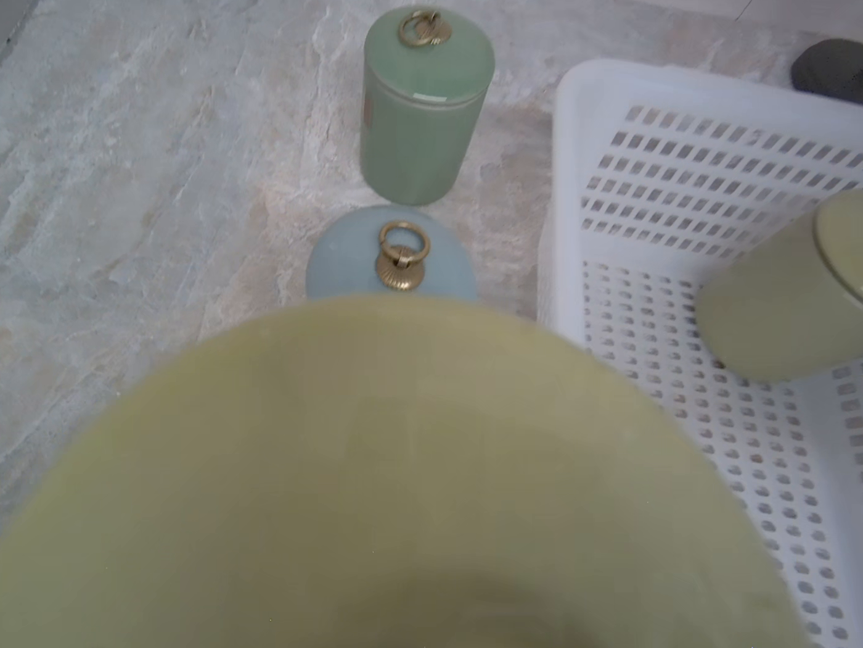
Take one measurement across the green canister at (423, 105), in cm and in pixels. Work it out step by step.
True size ≈ 7.1 cm
Edges: (363, 103), (480, 108)
Size in the image = sqrt((480 - 363)^2 + (108 - 103)^2) = 117 px
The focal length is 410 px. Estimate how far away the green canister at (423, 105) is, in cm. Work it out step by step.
Depth = focal length * true size / size in the image = 410 * 7.1 / 117 = 24.9 cm
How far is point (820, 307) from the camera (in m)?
0.208
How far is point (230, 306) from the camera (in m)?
0.267
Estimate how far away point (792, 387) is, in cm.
28.1
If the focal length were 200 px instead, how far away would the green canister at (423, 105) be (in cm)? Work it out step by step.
Depth = focal length * true size / size in the image = 200 * 7.1 / 117 = 12.1 cm
